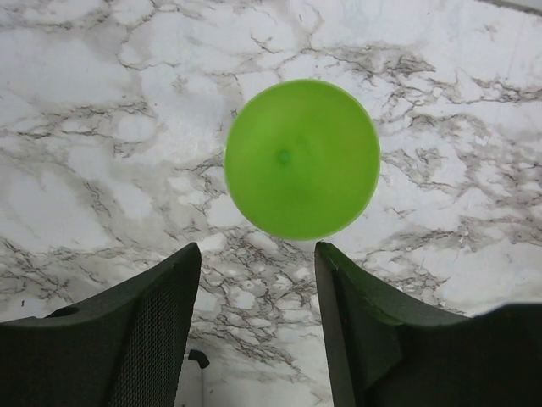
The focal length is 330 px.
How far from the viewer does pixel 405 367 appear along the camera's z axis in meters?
0.056

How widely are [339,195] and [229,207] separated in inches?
7.00

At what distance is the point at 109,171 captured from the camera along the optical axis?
12.85 inches

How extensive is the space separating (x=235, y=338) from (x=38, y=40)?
35.1 cm

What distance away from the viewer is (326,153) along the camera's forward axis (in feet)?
0.589

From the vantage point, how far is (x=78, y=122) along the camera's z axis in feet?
1.039

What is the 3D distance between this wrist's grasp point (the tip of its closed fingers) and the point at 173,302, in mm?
52

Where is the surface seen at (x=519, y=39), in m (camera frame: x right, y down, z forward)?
(0.246, -0.169, 0.330)

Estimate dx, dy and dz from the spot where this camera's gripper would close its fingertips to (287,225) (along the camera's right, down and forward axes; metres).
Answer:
(0.014, -0.009, 0.030)

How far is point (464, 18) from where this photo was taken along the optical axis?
32.3 cm

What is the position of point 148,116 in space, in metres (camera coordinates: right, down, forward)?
(-0.121, -0.088, 0.320)

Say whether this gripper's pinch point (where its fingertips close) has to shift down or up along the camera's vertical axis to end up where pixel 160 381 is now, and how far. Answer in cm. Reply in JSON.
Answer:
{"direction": "down", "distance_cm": 3.1}

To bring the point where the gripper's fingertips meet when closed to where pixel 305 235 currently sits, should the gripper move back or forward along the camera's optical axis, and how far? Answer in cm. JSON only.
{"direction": "forward", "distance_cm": 3.1}

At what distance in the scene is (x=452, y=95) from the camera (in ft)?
1.098

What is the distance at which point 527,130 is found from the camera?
34.5cm

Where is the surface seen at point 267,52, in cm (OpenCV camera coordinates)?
(-0.7, -14.9, 31.7)

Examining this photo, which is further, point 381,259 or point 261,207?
point 381,259

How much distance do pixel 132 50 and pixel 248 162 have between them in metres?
0.218

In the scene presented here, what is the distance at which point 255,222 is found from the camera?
0.176 m

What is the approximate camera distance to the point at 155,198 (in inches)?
13.13

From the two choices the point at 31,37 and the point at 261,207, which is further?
the point at 31,37

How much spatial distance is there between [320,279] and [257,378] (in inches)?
11.46

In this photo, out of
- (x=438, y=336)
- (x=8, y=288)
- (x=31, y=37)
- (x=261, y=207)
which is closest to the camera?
(x=438, y=336)

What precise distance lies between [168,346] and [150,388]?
1.5 cm

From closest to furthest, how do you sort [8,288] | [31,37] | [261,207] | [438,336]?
[438,336], [261,207], [31,37], [8,288]

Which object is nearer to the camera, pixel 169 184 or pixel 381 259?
pixel 169 184
